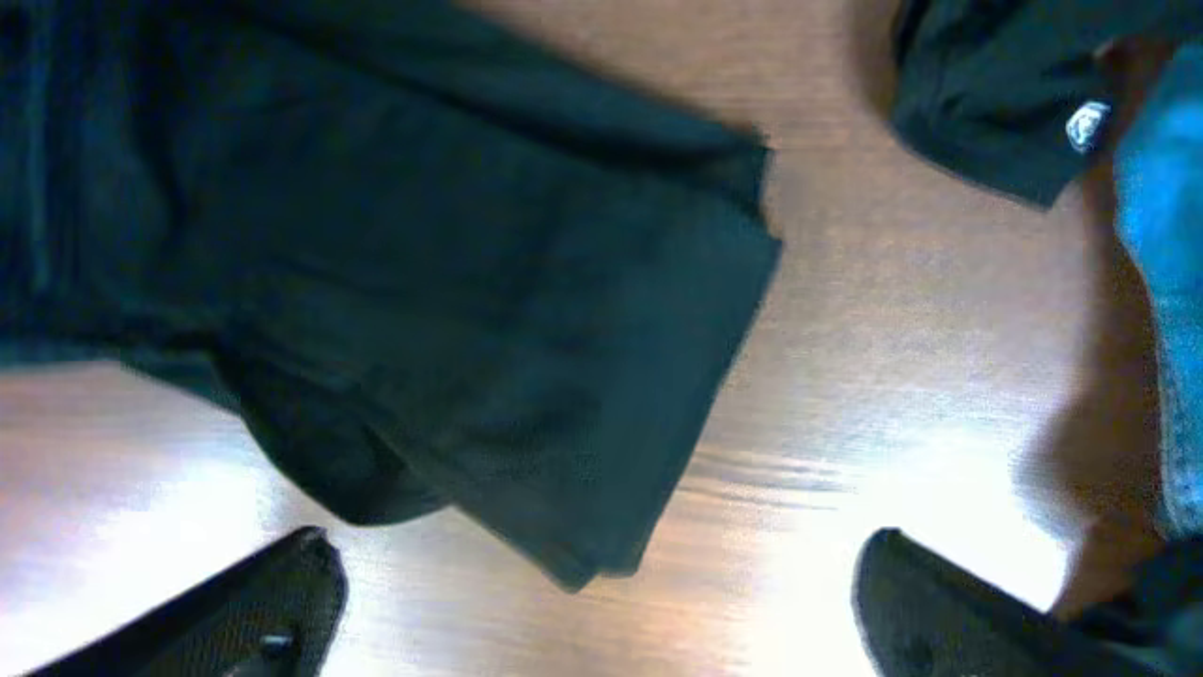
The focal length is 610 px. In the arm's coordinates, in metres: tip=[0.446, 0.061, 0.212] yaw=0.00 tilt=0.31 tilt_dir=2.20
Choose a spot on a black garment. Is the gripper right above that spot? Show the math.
Black garment: at (344, 205)
Where the gripper would land: (679, 331)
Offset right in the picture: about -0.178 m
Offset up in the picture: about 0.062 m
Picture right, in the arm's axes = (cos(yaw), sin(yaw)) = (cos(0.00), sin(0.00)) = (1.000, 0.000)
Picture up, in the arm's axes = (-sin(yaw), cos(yaw)) = (0.000, 1.000)
Move = offset right * picture right + offset up * picture up = -0.178 * (1.000, 0.000) + 0.062 * (0.000, 1.000) = (-0.178, 0.062) m
Goal = tip + move = (0.446, 0.061) + (-0.178, 0.062) = (0.268, 0.123) m
Distance to move = sqrt((-0.178)^2 + 0.062^2) = 0.188 m
Lined up (within 0.02 m)? 0.188 >= 0.02, so no
